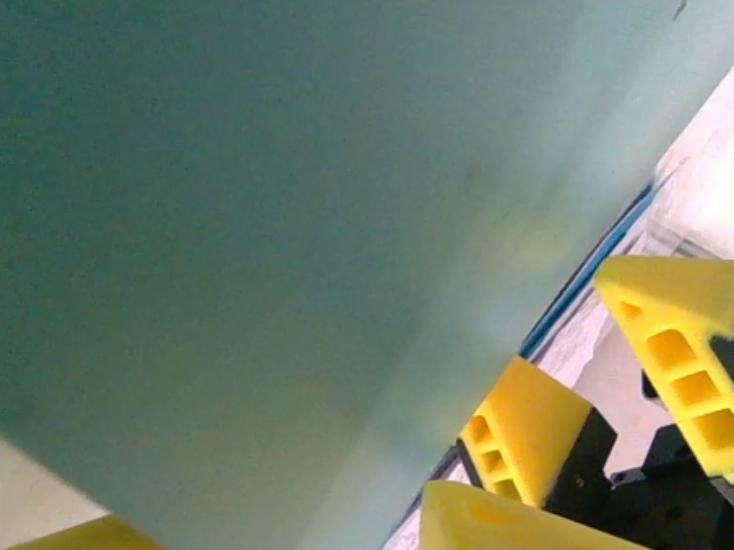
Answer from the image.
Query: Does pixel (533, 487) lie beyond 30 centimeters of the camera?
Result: no
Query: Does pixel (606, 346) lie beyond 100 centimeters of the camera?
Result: no
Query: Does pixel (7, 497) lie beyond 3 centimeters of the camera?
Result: yes
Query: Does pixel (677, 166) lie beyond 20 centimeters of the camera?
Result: yes
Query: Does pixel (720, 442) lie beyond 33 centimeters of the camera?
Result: no
